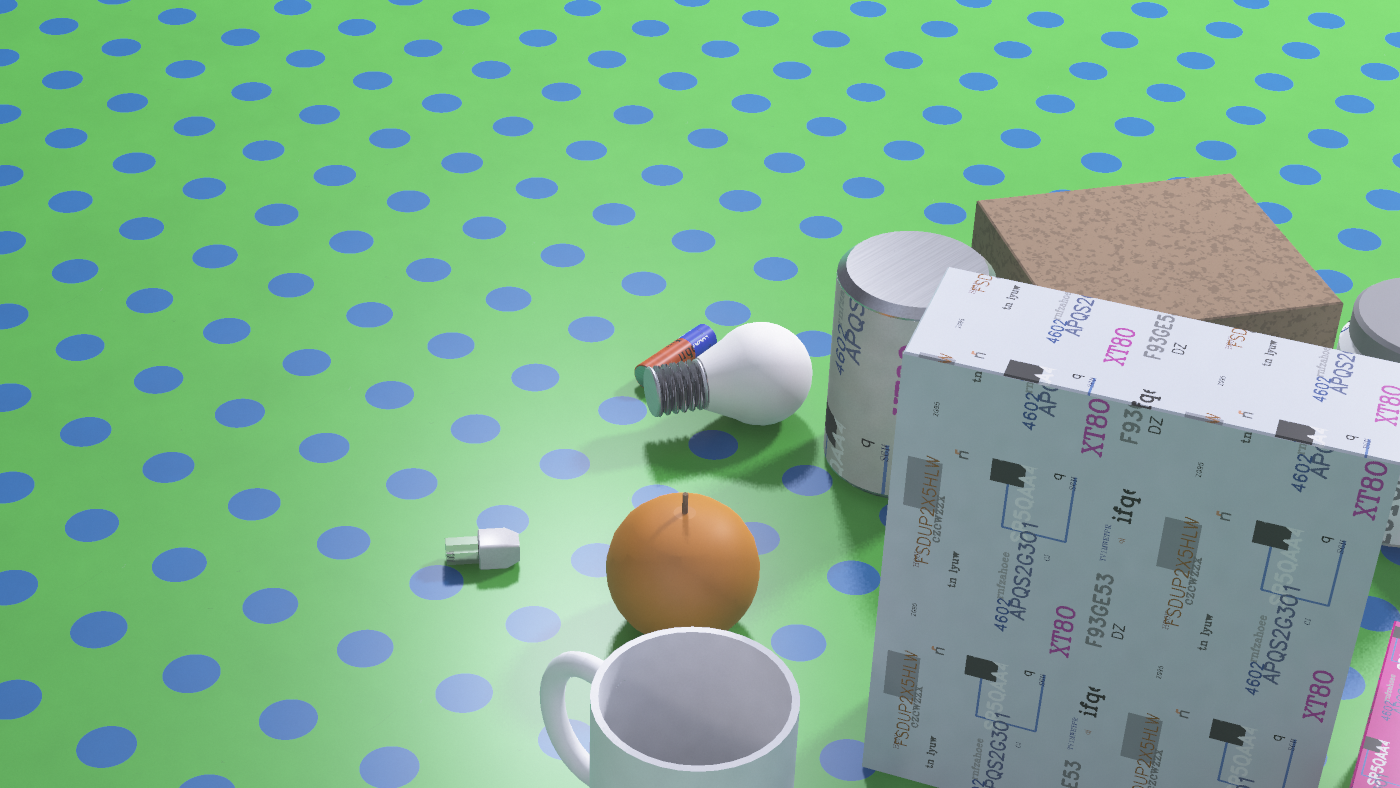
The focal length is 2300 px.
I'd like to know the distance between the plug located at (484, 549) and the mug located at (679, 713).
0.174 m or so.
please estimate depth for the mug located at (679, 713)
Its depth is about 0.899 m.
At what distance from the camera does the plug located at (484, 549) appear?
The camera is 1.039 m from the plug located at (484, 549).
Is the distance from the camera to pixel (1215, 287) smaller than the distance from the camera to pixel (90, 170)? Answer yes or no.
Yes.
Farther one, the battery located at (680, 350) or pixel (772, 675)?
The farther one is the battery located at (680, 350).
